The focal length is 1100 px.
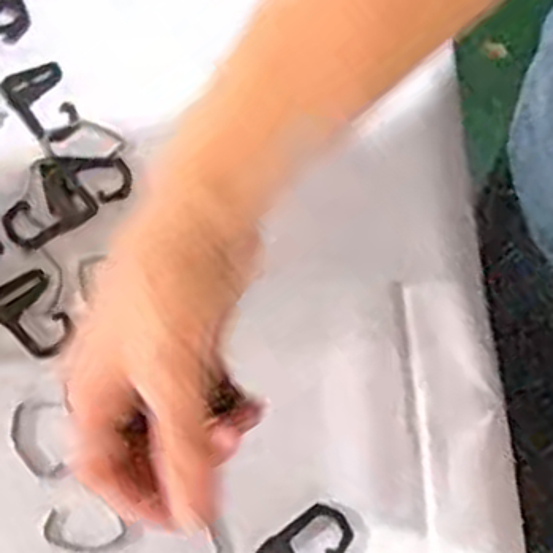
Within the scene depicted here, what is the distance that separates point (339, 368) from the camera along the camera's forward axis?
19.49 inches

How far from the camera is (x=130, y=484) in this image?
1.305ft

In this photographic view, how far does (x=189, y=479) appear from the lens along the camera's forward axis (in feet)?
1.216

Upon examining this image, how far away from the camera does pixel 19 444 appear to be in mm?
473

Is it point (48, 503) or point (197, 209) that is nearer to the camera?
point (197, 209)

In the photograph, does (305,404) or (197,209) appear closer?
(197,209)

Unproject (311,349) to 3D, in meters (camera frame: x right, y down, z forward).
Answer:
(0.016, 0.033, 0.495)

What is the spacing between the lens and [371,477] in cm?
47.9

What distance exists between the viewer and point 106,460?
0.396 meters

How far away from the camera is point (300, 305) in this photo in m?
0.498

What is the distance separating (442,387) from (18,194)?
0.716ft

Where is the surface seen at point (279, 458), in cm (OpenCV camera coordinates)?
(0.1, 7.9, 47.5)

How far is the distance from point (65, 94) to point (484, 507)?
277 millimetres

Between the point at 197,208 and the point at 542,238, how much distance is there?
239 millimetres

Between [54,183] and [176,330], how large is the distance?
18.2 cm

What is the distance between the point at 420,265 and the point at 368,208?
36 mm

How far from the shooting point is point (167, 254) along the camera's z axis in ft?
1.171

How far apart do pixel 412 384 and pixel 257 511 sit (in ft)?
0.306

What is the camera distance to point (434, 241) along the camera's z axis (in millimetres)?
523

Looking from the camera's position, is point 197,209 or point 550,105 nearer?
point 197,209

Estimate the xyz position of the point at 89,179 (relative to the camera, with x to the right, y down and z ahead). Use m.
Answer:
(-0.090, -0.046, 0.524)
